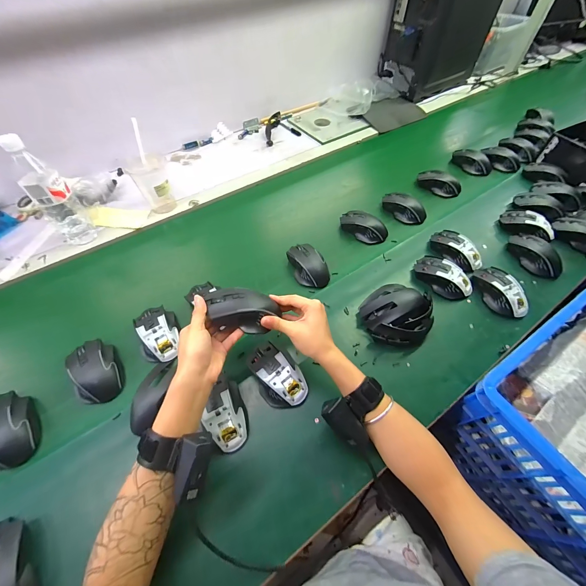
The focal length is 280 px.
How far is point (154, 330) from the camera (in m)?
0.502
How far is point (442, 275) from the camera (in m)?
0.560
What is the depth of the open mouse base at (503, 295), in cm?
56.0
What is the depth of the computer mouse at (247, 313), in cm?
42.3
